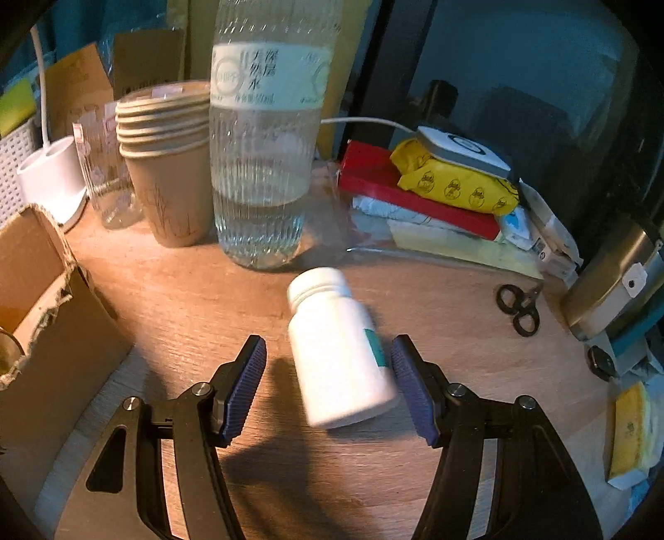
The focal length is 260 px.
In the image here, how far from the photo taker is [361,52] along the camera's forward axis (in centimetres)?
25.8

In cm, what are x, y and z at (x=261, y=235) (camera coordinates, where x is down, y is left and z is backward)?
(-2.3, 4.2, -15.6)

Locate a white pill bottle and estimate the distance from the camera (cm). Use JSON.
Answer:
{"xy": [338, 349], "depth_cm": 10.2}

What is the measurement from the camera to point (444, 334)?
16.6 cm

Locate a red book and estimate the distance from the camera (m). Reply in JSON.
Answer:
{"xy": [399, 187], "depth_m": 0.222}

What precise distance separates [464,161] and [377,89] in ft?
0.64

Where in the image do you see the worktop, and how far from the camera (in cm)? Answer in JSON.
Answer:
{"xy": [198, 308], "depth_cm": 14.4}

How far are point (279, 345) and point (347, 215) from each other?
0.14 metres

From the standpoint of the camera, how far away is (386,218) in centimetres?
24.6

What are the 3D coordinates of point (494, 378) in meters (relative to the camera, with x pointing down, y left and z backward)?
(0.077, -0.121, -0.145)

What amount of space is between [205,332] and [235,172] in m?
0.09

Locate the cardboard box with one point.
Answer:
(49, 308)

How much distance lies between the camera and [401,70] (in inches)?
10.71

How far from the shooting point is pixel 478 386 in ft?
0.46

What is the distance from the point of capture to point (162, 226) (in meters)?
0.15

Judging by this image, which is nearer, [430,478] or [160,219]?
[430,478]

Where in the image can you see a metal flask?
(614, 287)

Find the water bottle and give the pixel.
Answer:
(265, 158)

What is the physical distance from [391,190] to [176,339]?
8.18 inches

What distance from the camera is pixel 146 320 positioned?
12.8 centimetres

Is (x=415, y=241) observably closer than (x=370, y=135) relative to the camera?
Yes

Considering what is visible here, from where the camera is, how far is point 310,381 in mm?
101

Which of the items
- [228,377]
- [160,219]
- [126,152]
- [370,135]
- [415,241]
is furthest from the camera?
[370,135]
